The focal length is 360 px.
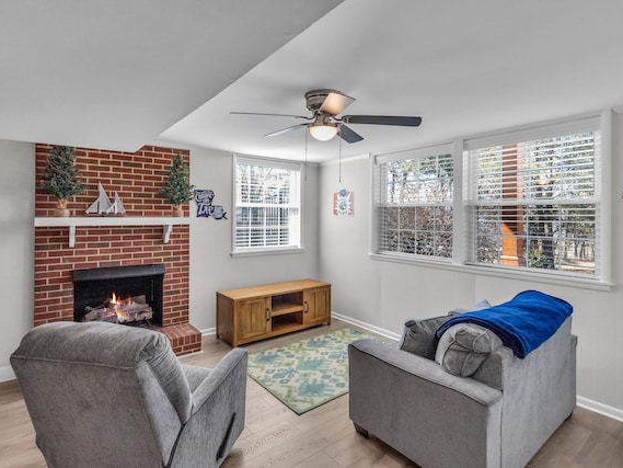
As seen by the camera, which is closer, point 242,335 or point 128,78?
point 128,78

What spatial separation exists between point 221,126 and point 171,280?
1816 millimetres

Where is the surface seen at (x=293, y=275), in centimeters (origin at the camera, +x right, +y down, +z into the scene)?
(-26, 60, 509)

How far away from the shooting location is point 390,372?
2.14 meters

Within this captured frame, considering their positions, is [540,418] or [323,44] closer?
[323,44]

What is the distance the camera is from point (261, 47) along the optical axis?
120 cm

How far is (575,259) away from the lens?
9.93 ft

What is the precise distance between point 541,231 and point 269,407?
9.09 feet

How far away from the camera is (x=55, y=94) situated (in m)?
1.66

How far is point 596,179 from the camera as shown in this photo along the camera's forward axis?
9.45ft

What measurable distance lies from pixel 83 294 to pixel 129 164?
4.44 ft

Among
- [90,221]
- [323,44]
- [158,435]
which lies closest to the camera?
[158,435]

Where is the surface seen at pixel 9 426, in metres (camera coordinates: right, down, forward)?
(-2.12, 1.35, 2.44)

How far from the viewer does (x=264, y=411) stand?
2.71m

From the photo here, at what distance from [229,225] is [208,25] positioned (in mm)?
3470

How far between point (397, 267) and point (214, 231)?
226 cm

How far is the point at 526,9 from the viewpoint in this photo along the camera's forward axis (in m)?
1.45

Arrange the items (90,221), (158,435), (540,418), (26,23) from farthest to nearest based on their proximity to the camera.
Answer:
1. (90,221)
2. (540,418)
3. (158,435)
4. (26,23)

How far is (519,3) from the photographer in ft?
4.63

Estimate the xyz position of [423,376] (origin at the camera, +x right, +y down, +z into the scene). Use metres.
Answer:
(0.61, 0.78, 1.98)

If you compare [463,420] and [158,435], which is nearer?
[158,435]

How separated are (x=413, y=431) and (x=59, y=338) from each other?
187cm

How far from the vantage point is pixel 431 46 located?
1.74 m
